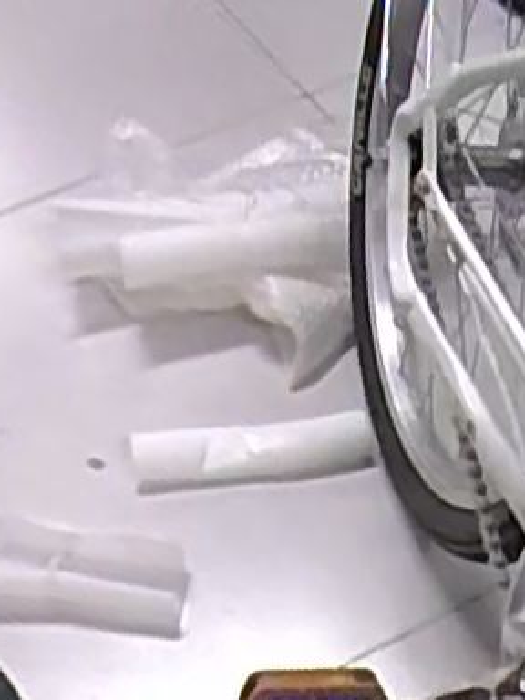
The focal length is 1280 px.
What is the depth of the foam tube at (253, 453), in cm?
104.9
